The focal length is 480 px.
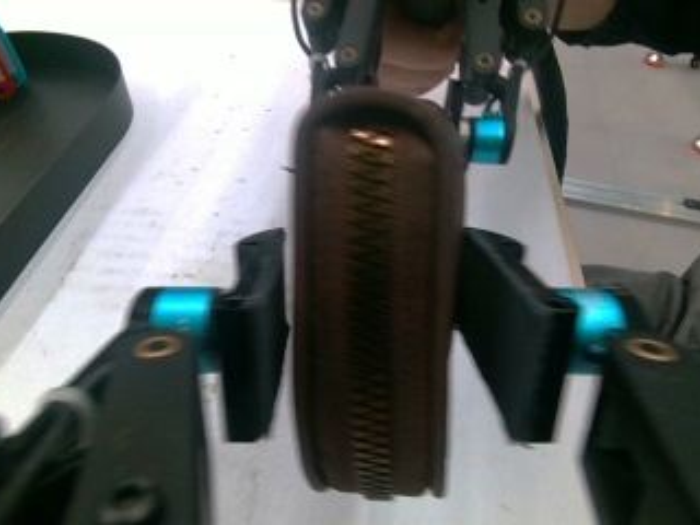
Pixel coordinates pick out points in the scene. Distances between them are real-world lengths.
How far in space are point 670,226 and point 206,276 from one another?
1317 mm

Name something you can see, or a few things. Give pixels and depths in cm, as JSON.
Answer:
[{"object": "pouch", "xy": [377, 272], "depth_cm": 8.9}]

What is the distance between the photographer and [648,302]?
0.354 meters

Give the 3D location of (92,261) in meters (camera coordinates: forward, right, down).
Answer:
(0.244, -0.135, -0.001)

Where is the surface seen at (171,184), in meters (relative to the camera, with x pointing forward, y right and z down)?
(0.286, -0.109, -0.047)

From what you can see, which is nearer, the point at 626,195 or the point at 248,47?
the point at 248,47

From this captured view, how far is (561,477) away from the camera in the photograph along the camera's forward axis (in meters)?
0.190

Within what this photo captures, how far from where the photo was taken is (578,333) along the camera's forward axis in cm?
8.1

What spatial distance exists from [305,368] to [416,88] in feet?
0.597

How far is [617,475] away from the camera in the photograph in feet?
0.231

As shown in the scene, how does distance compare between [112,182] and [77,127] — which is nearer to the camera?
[112,182]

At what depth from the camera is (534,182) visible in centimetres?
30.7

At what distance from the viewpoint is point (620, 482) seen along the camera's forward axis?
0.229ft

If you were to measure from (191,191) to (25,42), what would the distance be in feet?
0.650

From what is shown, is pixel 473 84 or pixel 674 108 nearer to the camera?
pixel 473 84

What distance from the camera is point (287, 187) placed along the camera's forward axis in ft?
0.953

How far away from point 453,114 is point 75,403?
0.467 ft

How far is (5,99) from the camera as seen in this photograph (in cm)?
33.1
